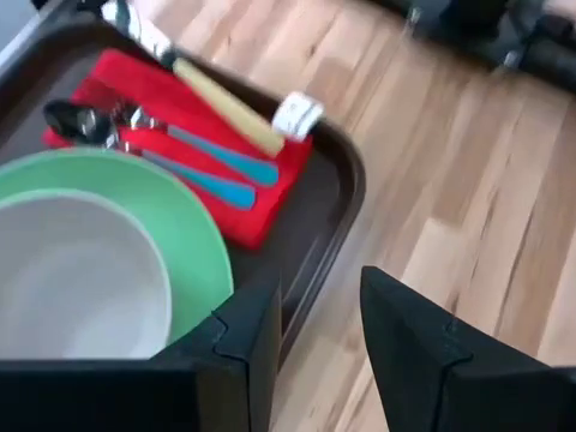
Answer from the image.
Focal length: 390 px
**Do you need to move left to be aligned with the wide off-white bowl seen at (36, 289)? Write 1 for yes and 0 for no.**
1

**How do I get my jaws over to the pale wooden handle seen at (226, 106)? Need all three directions. Answer in millimetres.**
left: 72mm, then up: 32mm, then forward: 285mm

**What distance is the wide off-white bowl seen at (36, 289) from the camera at? Answer in millimetres.**
308mm

